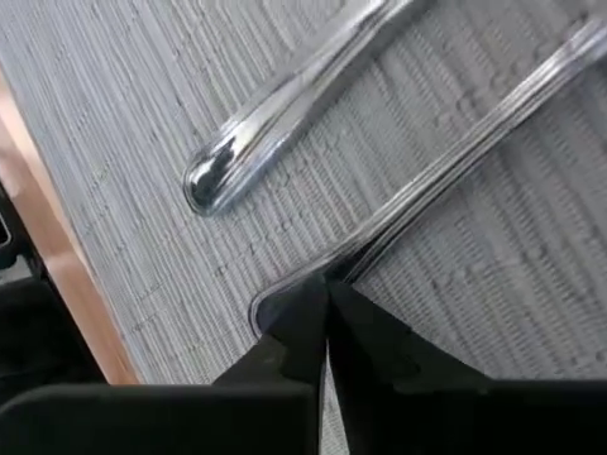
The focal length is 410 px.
Relative to the camera, the point at (454, 192) sits at a depth of 9 centimeters.
Relative to the camera, the point at (333, 196) sits at a depth of 11 centimeters.
Relative to the camera, the point at (444, 269) sits at a depth of 9 centimeters.
Relative to the camera, the point at (481, 231) sits at a depth of 9 centimeters.
Relative to the camera, the point at (450, 350) sits at a depth of 10 centimeters.
Relative to the camera, the point at (248, 103) sits at a depth of 12 centimeters.
The camera is separated from the point at (261, 23) by 11 centimeters.
